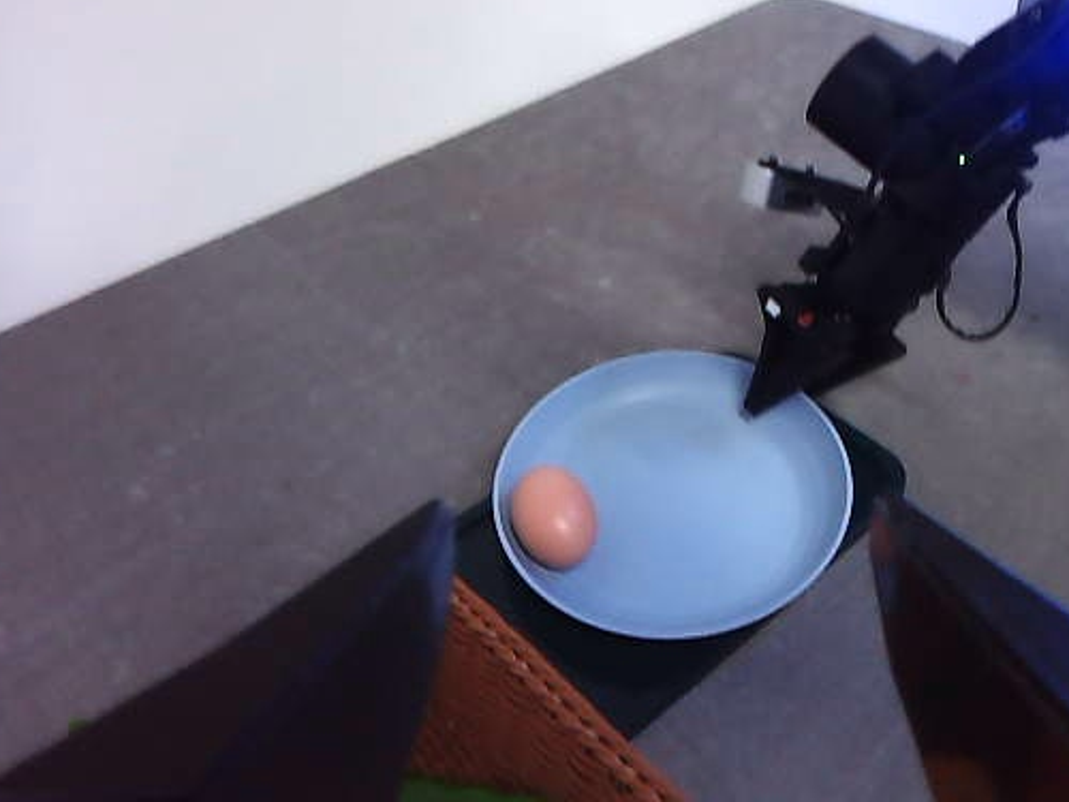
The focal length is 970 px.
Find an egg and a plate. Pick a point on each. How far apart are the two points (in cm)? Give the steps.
Egg: pixel (552, 503), depth ≈ 52.1 cm
Plate: pixel (723, 503), depth ≈ 56.6 cm
Difference across the image ≈ 9.4 cm
Depth difference = 56.6 - 52.1 = 4.5 cm
Straight-line distance = sqrt(difference across the image^2 + depth difference^2) = sqrt(9.4^2 + 4.5^2) = 10.4 cm
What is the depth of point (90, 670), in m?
0.49
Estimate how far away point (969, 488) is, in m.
0.58
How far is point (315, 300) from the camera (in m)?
0.73
